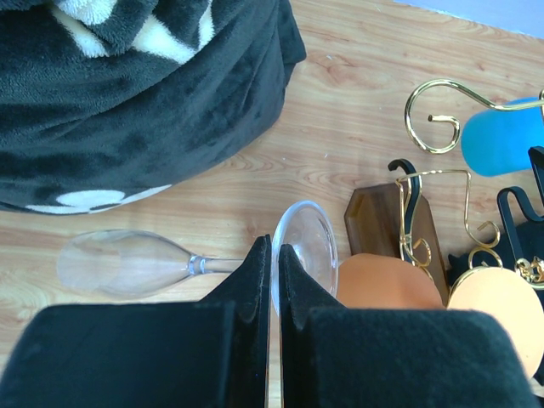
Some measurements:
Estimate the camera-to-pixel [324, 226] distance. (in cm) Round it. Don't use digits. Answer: nineteen centimetres
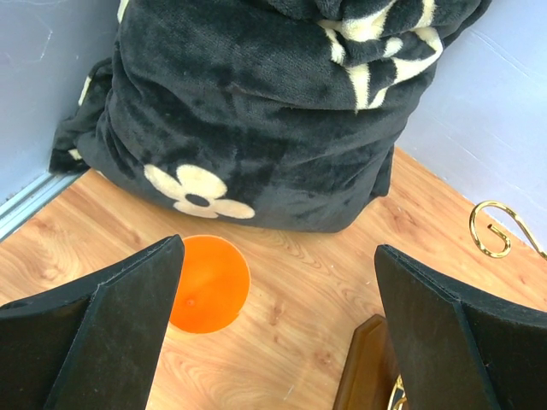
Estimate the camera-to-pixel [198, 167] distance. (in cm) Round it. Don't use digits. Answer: thirty-two centimetres
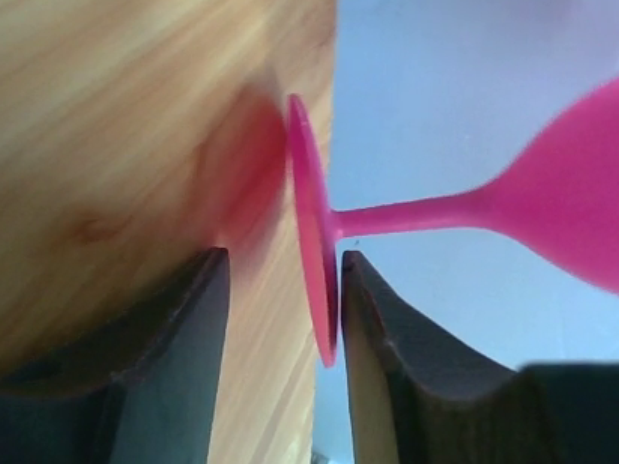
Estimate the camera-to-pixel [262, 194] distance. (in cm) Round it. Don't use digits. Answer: eighteen centimetres
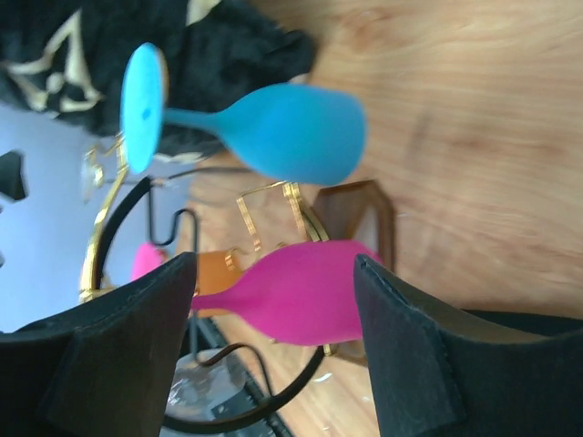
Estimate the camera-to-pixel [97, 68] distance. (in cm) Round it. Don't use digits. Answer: forty-four centimetres
